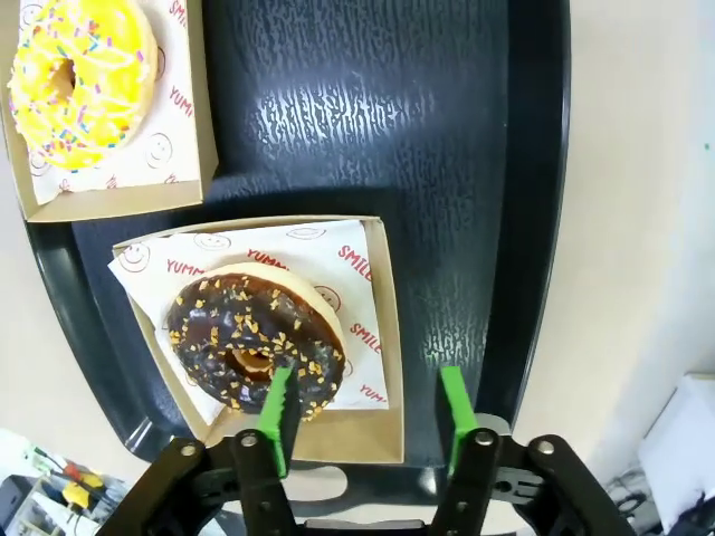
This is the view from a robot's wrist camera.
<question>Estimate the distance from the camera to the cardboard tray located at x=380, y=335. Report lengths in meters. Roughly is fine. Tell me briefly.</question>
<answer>The depth is 0.19 m.</answer>
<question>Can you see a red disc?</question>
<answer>No</answer>
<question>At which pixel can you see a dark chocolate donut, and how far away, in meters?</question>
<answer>x=255, y=335, 0.16 m</answer>
